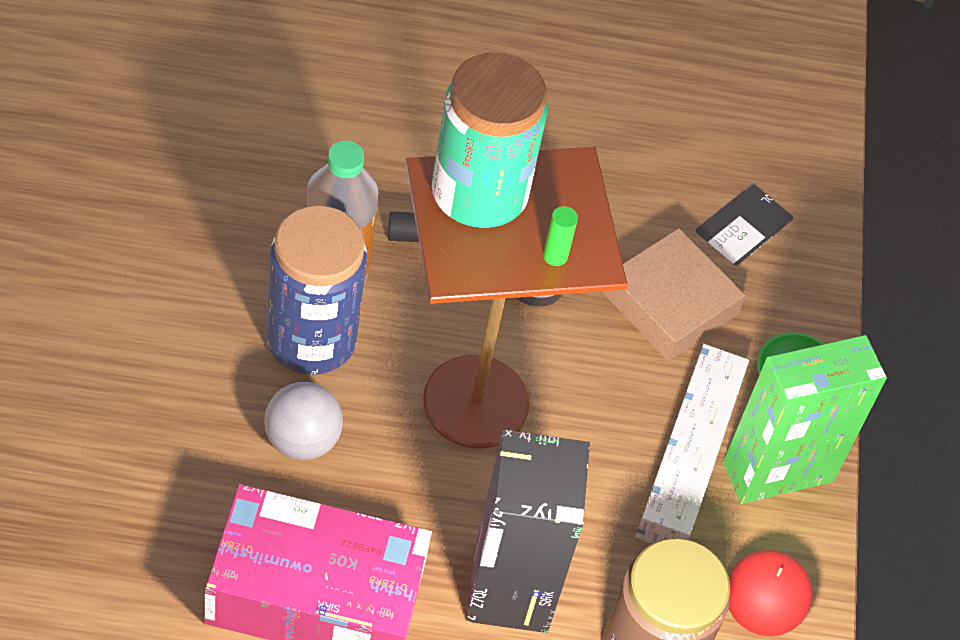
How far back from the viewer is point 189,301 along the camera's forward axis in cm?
196.7

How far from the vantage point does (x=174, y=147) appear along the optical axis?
205.9 cm

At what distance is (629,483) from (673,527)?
0.250ft

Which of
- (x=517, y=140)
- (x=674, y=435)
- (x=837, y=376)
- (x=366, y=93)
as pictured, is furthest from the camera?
(x=366, y=93)

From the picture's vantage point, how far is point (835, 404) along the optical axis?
1.80 meters

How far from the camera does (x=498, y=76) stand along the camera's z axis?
1.62 metres

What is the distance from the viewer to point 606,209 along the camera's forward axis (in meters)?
1.73

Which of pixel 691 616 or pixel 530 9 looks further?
pixel 530 9

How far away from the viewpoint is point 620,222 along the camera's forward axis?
6.790 feet

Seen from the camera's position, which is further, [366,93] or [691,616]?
[366,93]

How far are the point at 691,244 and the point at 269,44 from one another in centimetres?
46.1

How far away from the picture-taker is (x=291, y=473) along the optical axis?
1.88m

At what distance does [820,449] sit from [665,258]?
0.813 ft

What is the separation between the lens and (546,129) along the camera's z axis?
2121mm

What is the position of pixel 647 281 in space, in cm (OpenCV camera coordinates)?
(15.2, -3.5, 199.4)

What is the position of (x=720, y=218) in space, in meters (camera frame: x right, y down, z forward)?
(0.228, -0.096, 2.085)

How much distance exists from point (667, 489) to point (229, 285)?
0.44 meters
